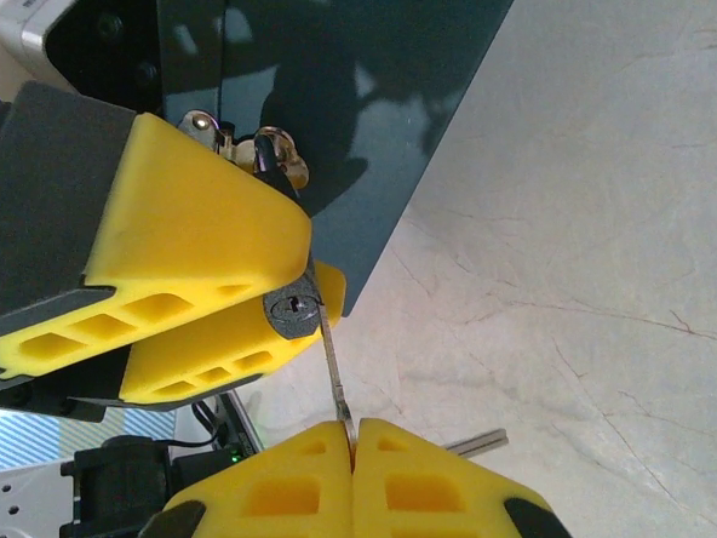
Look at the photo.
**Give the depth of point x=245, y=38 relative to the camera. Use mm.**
109

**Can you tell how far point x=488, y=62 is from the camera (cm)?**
20.4

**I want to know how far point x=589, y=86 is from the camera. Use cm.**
16.5

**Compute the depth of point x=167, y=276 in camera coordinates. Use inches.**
3.1

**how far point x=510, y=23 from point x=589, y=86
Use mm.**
50

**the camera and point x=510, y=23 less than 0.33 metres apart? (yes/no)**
Yes.

